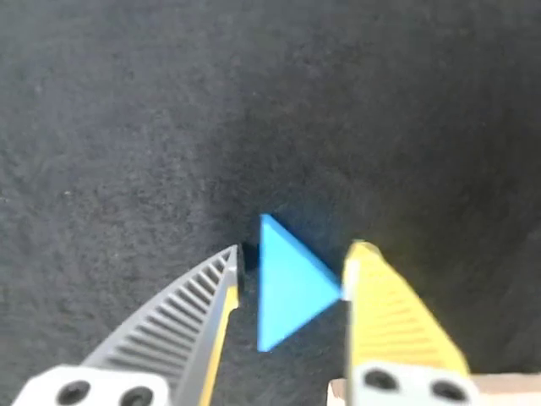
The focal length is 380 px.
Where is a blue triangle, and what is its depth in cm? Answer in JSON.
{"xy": [287, 282], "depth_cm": 10.8}
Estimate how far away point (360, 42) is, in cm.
7.9
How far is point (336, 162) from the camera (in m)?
0.090
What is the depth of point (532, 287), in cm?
10.6
